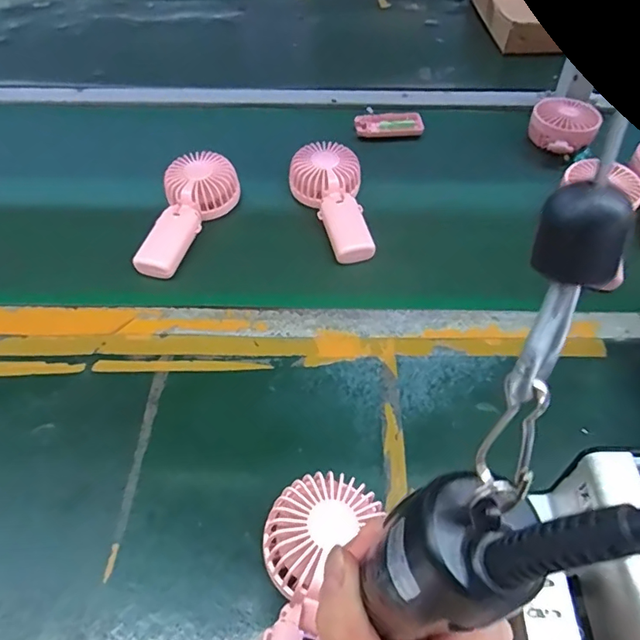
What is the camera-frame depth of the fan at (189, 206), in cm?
59.5
